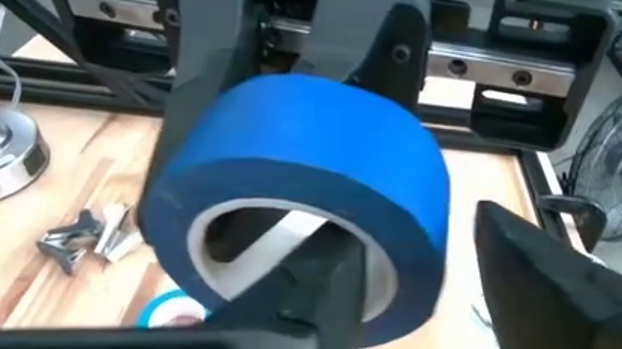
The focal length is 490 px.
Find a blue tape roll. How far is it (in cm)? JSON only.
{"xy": [306, 144], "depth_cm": 8.2}
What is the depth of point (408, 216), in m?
0.084
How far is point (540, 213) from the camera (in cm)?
56.0
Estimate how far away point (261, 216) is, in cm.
10.8
